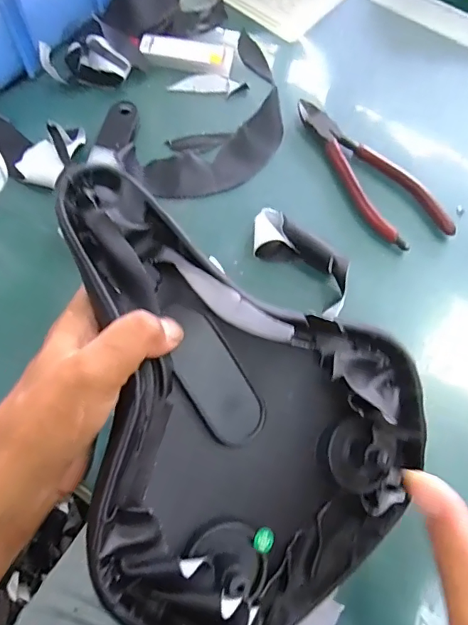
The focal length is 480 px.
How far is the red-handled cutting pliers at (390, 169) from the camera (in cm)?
38.1
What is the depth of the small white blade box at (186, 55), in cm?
41.9
